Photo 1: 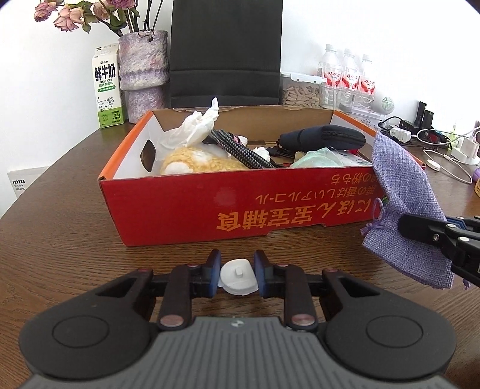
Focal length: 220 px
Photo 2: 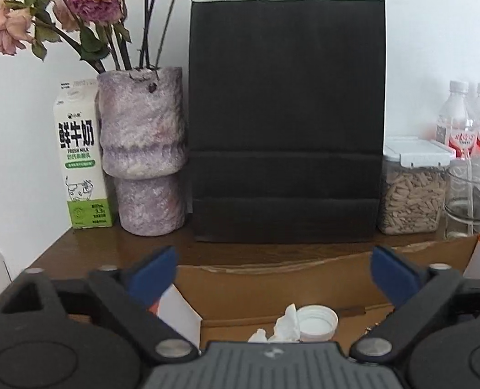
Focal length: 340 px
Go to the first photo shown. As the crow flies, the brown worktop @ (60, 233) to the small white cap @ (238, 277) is 8 inches.
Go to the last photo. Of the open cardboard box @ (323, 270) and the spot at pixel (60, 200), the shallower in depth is the open cardboard box @ (323, 270).
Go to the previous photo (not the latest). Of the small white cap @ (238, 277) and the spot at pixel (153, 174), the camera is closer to the small white cap @ (238, 277).
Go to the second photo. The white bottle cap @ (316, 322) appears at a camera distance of 11 inches.
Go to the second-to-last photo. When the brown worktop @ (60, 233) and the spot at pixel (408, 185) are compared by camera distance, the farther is the brown worktop @ (60, 233).
